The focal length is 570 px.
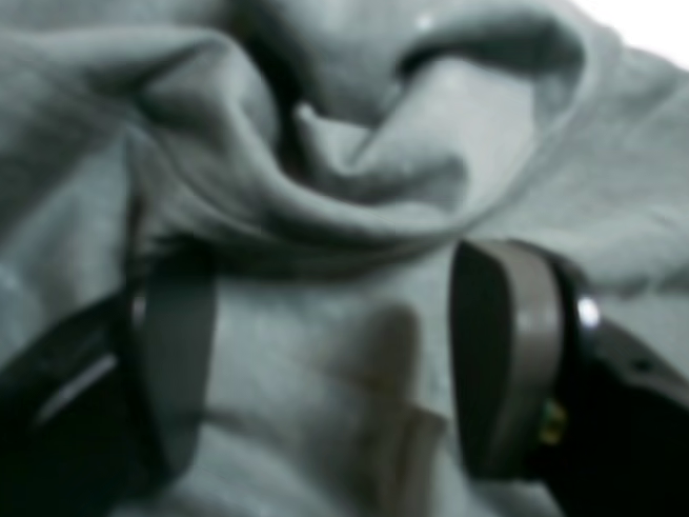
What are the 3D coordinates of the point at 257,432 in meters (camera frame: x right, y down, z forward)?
(-0.018, 0.037, 0.117)

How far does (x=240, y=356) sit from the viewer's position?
0.396 ft

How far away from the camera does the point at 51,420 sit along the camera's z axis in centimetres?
6.8

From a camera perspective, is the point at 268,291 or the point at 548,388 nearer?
the point at 548,388

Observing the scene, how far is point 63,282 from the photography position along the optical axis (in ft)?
0.351

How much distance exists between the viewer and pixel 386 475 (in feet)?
0.403

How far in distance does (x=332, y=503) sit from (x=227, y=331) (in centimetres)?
4.3

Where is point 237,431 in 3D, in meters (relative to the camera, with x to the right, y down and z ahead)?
(-0.022, 0.036, 0.116)

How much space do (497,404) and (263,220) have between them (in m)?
0.059

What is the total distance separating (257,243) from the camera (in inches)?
4.75

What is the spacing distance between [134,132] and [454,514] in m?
0.107

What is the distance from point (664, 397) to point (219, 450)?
8.2 cm

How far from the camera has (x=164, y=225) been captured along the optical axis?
0.375ft

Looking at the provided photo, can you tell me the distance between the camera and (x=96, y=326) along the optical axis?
8.3cm

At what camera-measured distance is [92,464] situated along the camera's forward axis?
76 millimetres

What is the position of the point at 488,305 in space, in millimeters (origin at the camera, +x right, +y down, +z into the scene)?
(23, 8, 91)

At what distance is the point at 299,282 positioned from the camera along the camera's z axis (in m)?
0.127

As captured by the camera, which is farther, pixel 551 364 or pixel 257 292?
pixel 257 292

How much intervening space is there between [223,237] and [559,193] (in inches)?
3.90
